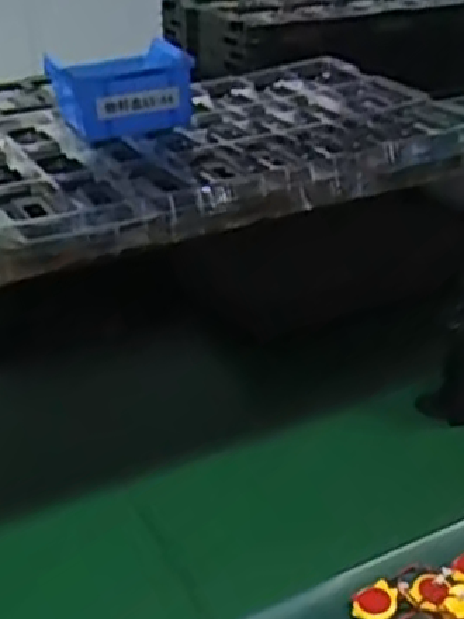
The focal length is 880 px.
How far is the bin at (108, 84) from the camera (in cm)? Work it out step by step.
Edges: (51, 87), (193, 64)
Actual size ≈ 14.4 cm
Apparent size = √((193 − 51)² + (87 − 64)²) = 144 px
Distance from the camera = focal length × actual size ÷ apparent size = 880 × 14.4 ÷ 144 = 88.0 cm
